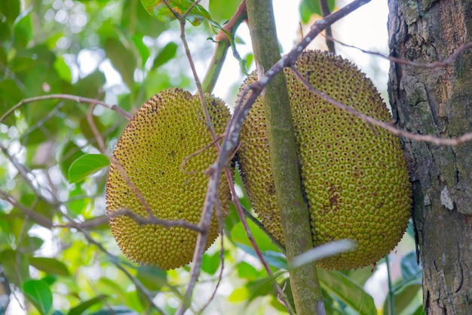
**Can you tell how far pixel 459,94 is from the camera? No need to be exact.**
approximately 55 inches

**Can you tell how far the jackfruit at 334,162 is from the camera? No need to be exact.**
approximately 56 inches

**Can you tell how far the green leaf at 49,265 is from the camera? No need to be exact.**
approximately 74 inches

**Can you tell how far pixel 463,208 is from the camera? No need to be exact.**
approximately 54 inches

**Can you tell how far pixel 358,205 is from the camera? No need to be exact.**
approximately 55 inches

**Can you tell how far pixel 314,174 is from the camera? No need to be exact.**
approximately 56 inches

